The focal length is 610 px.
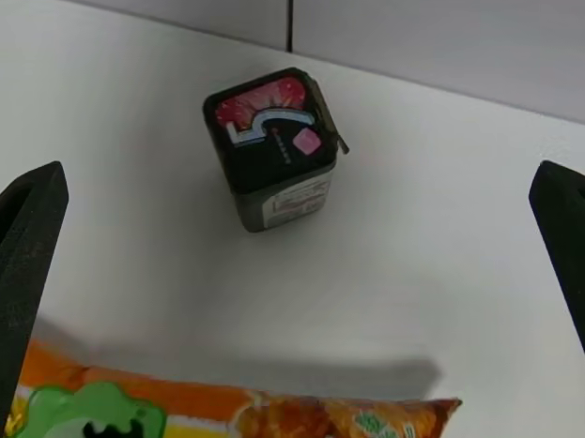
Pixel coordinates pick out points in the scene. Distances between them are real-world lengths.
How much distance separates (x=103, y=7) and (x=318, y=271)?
195 millimetres

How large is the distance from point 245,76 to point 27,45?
0.127 metres

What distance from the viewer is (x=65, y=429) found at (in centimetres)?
23.7

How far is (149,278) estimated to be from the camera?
0.302 metres

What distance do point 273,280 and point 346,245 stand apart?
4.1cm

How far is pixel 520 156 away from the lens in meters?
0.326

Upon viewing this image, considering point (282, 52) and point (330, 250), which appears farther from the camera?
point (282, 52)

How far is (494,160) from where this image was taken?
0.325 meters

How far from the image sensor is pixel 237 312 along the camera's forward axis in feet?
0.982

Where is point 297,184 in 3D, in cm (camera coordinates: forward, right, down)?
(24.1, 0.1, -1.4)

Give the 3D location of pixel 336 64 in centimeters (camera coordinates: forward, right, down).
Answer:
(33.7, 2.3, -8.5)

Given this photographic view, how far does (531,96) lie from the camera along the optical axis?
0.317 meters

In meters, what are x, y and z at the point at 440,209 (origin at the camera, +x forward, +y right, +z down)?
(0.318, 0.074, -0.005)

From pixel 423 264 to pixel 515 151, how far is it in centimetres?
7.8

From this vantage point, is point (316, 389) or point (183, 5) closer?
point (316, 389)

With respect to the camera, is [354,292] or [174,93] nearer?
[354,292]

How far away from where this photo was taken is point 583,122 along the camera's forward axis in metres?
0.329

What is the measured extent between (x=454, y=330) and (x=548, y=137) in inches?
4.51

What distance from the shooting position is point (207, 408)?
242mm

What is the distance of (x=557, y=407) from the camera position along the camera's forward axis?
29.4 cm
